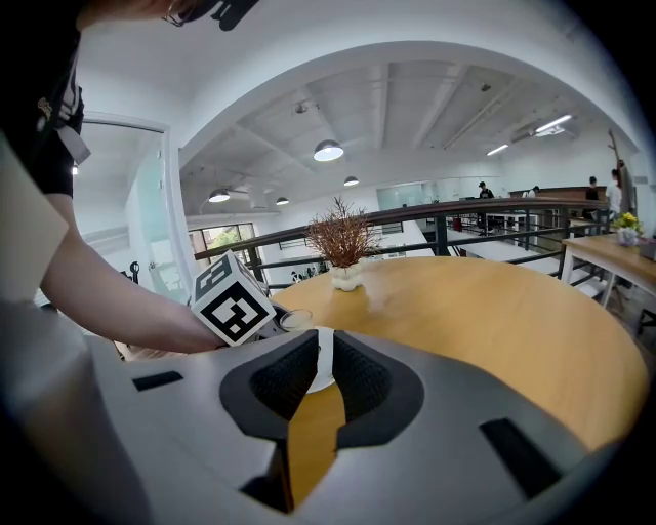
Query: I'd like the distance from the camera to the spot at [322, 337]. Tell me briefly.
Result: 0.29 m or so.
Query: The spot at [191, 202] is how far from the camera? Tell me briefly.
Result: Roughly 3.43 m.
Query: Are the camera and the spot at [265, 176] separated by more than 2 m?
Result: Yes.
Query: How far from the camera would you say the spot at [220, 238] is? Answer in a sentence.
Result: It's about 5.27 m away.
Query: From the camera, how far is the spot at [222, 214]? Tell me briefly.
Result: Estimated at 4.43 m.
